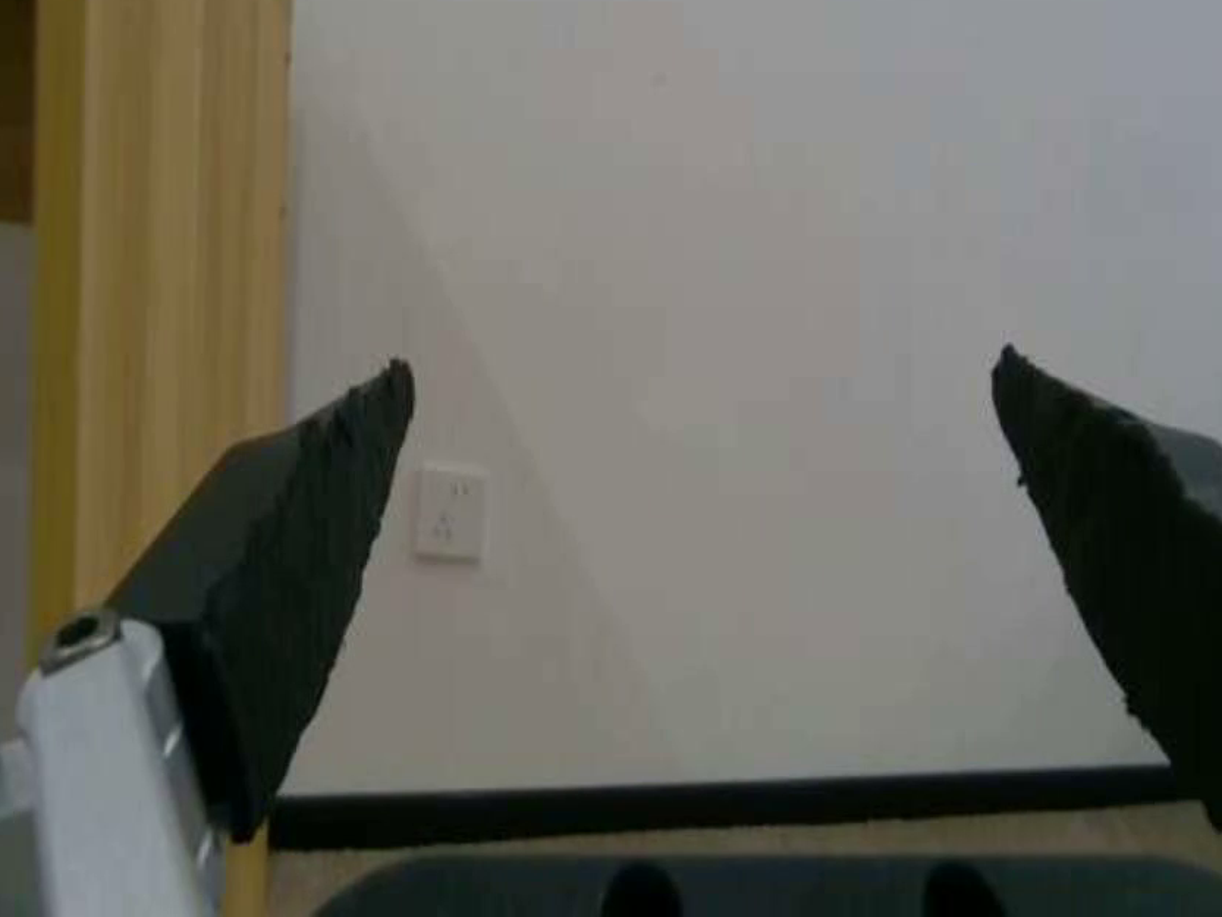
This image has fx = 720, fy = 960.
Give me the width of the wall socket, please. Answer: 3.3in
